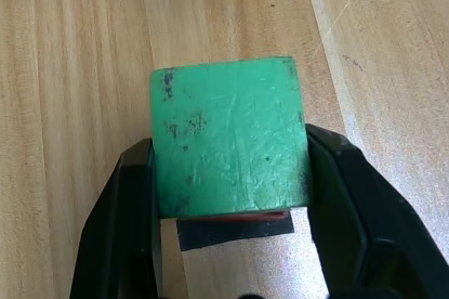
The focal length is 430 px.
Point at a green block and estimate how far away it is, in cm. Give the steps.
Pixel: (228, 133)
Edges: (152, 145), (305, 131)
Size in the image = sqrt((305 - 152)^2 + (145 - 131)^2) = 154 px
Actual size ≈ 3.9 cm
Distance = focal length * actual size / size in the image = 430 * 3.9 / 154 = 10.9 cm
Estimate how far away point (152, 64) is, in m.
0.21
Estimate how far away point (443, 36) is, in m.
0.20
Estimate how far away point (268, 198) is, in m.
0.10
